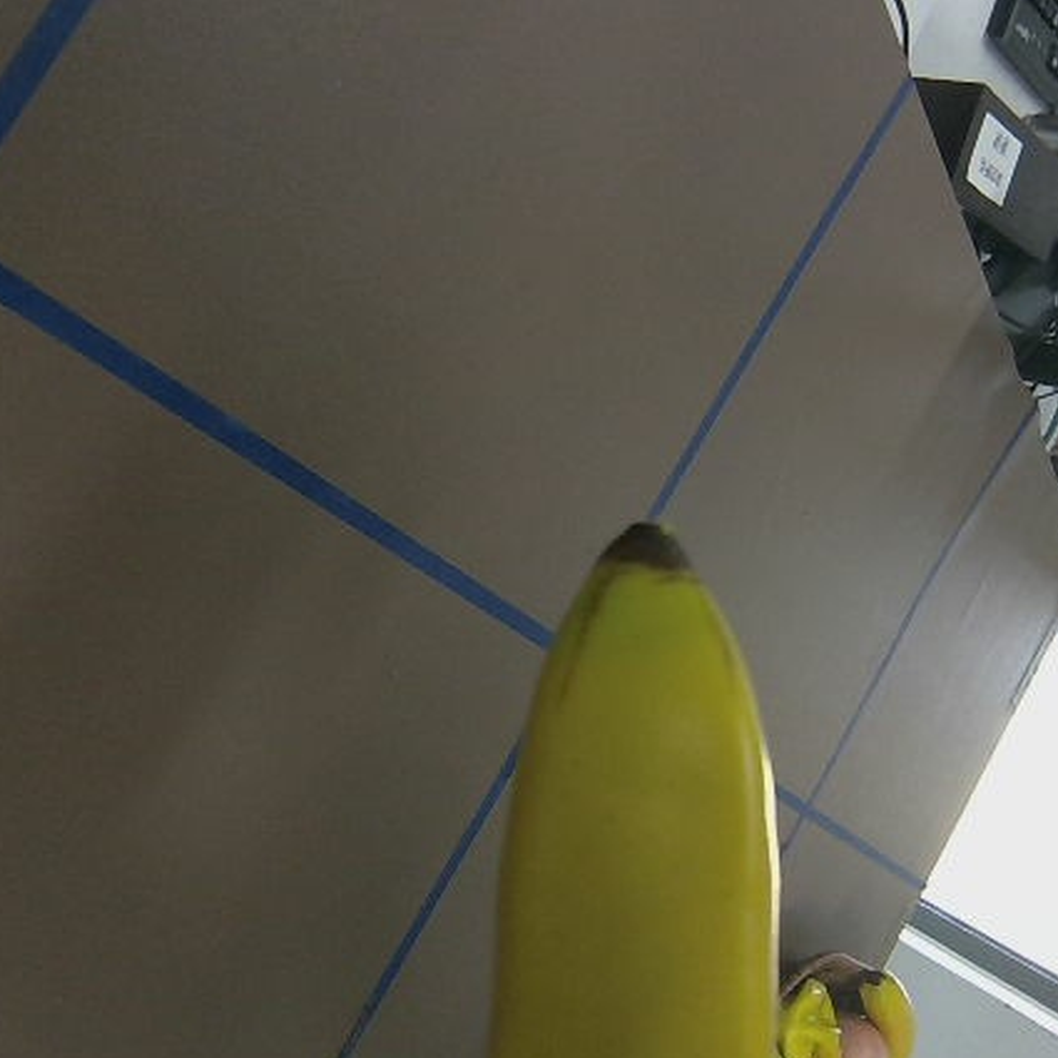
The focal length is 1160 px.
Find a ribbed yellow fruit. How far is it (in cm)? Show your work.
Location: (636, 924)
Edge pixels: (511, 819), (772, 819)
Apparent span = 772 − 511 = 261 px
True span ≈ 3.1 cm
Distance = focal length × true span / apparent span = 1160 × 3.1 / 261 = 13.8 cm
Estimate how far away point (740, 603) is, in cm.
74.4
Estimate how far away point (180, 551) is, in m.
0.43
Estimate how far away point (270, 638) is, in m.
0.47
